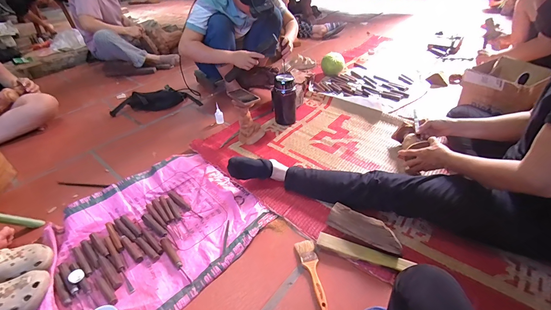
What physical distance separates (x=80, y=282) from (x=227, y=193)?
17.24 inches

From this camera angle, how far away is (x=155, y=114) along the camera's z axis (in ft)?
4.497

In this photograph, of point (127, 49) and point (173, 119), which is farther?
point (127, 49)

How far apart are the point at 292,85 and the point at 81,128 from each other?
1068 mm

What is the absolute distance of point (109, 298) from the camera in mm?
639

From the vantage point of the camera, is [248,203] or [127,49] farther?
[127,49]

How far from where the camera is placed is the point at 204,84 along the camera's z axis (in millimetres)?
1621

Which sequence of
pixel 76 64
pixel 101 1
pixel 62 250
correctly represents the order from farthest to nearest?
pixel 76 64
pixel 101 1
pixel 62 250

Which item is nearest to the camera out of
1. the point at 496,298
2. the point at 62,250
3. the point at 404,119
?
the point at 496,298

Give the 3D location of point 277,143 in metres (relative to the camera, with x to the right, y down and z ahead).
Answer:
(0.008, -0.047, 1.106)

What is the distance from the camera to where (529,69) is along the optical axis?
0.970m

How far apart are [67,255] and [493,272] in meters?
1.108

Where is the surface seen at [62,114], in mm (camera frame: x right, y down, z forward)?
(-1120, -212, 1392)

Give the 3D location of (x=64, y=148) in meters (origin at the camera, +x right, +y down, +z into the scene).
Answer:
(-0.952, -0.029, 1.197)

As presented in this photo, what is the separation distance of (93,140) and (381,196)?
1249mm

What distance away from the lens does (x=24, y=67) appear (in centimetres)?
190.3

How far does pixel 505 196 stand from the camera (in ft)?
2.146

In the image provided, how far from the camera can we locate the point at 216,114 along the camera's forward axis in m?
1.261

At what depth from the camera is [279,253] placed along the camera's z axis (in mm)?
711

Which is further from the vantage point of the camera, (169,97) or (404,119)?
(169,97)

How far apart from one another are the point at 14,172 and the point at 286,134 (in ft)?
3.615

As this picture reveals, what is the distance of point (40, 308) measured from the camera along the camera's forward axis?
24.19 inches

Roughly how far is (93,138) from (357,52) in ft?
5.645
